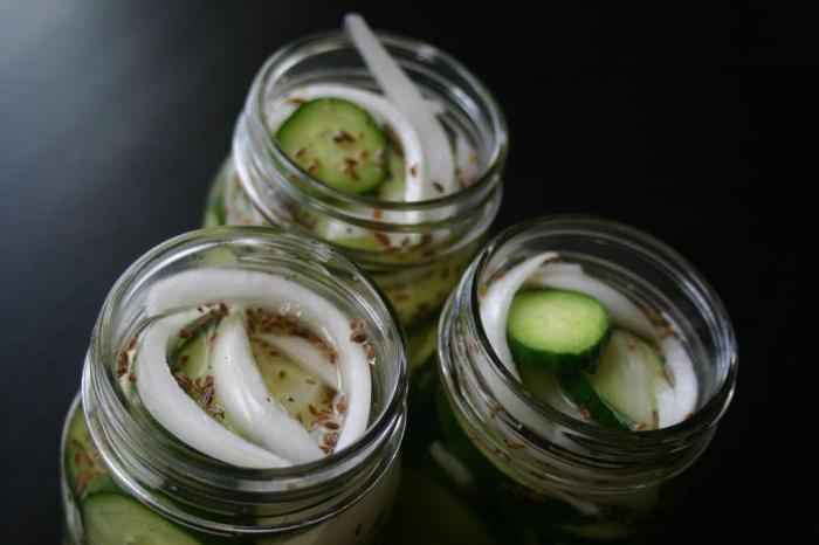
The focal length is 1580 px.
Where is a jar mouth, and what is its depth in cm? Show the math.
Pixel: (213, 475)
Edge pixels: (84, 400), (405, 379)
Apparent size = sqrt((405 - 84)^2 + (400 - 379)^2) = 322 px
Physical size ≈ 8.0 cm
Depth = focal length * physical size / apparent size = 1580 * 8.0 / 322 = 39.3 cm
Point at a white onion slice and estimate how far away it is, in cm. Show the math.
Pixel: (280, 301)
Edge pixels: (186, 270), (371, 385)
Apparent size = sqrt((371 - 186)^2 + (385 - 270)^2) = 218 px
Physical size ≈ 5.9 cm
Depth = focal length * physical size / apparent size = 1580 * 5.9 / 218 = 42.8 cm
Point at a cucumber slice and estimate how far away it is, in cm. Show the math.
Pixel: (336, 144)
Edge pixels: (288, 117), (386, 173)
Apparent size = sqrt((386 - 288)^2 + (173 - 117)^2) = 113 px
Physical size ≈ 3.6 cm
Depth = focal length * physical size / apparent size = 1580 * 3.6 / 113 = 50.3 cm
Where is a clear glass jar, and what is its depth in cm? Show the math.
Pixel: (376, 226)
Edge pixels: (252, 90), (472, 254)
Apparent size = sqrt((472 - 252)^2 + (254 - 90)^2) = 274 px
Physical size ≈ 8.5 cm
Depth = focal length * physical size / apparent size = 1580 * 8.5 / 274 = 49.0 cm
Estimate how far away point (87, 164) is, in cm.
61.7
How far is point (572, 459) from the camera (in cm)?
42.2
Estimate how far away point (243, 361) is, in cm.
41.4
